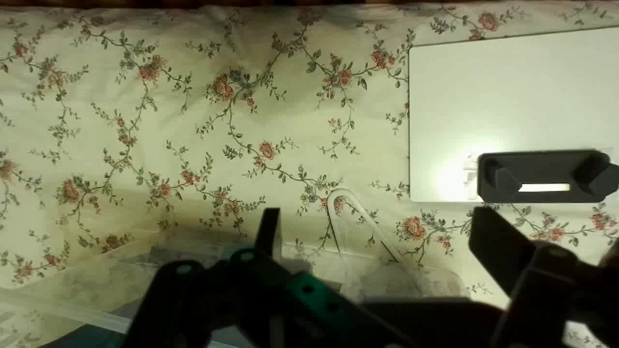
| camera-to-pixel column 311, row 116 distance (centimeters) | 49 |
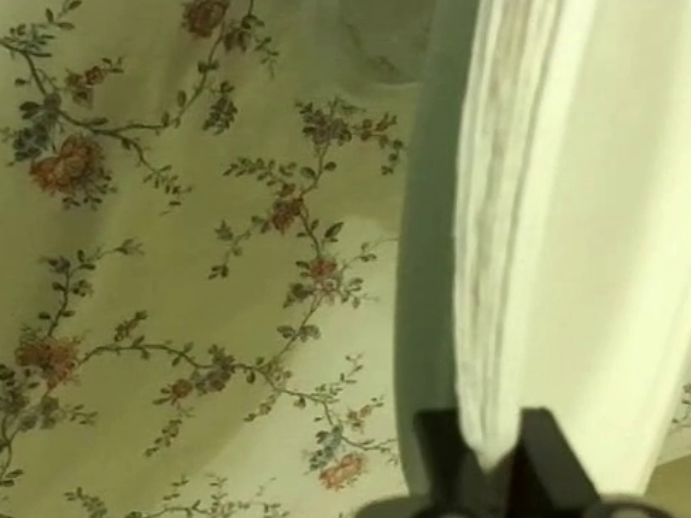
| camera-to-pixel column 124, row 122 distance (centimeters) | 57 |
